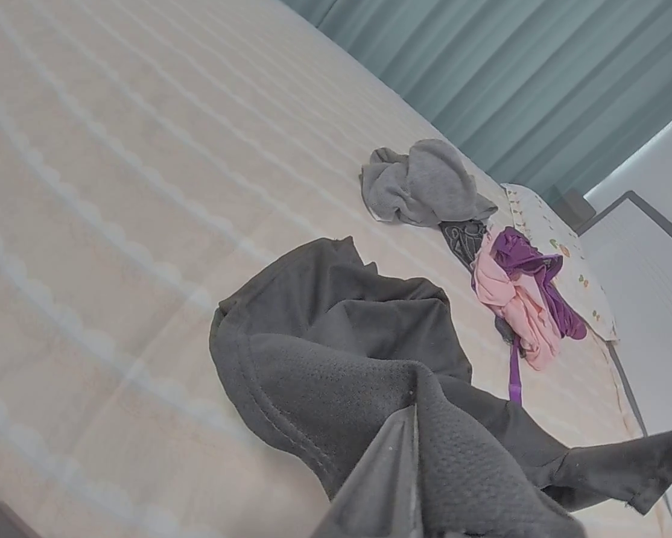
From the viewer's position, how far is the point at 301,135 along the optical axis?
494 mm

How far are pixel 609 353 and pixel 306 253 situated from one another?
97.8 centimetres

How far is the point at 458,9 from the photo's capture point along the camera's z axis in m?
1.115

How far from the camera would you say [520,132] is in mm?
1318

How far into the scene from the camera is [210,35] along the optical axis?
53.8cm

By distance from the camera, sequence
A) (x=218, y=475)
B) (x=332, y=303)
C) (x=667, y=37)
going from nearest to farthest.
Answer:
(x=218, y=475)
(x=332, y=303)
(x=667, y=37)

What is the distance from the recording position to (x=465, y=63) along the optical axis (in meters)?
1.242

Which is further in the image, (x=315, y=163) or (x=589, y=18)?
(x=589, y=18)

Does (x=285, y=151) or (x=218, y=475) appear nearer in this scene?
(x=218, y=475)

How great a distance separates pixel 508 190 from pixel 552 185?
51.9 cm

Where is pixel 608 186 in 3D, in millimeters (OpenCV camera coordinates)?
(1394, -441, 1183)

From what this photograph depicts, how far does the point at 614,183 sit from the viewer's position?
114.3cm

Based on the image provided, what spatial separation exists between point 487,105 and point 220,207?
1.510 metres

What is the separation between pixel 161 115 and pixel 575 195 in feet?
5.902

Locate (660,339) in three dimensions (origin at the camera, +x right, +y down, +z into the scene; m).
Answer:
(0.895, 0.224, 0.565)

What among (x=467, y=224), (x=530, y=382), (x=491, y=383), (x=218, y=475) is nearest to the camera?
(x=218, y=475)

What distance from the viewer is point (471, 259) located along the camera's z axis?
541 mm

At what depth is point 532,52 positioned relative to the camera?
108.2 centimetres

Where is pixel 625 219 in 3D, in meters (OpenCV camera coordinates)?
(1.192, -0.208, 0.931)

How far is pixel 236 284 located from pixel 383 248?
21.8cm

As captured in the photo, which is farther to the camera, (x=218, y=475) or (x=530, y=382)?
(x=530, y=382)

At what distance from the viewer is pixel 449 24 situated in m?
1.171

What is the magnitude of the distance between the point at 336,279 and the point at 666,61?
6.370 feet
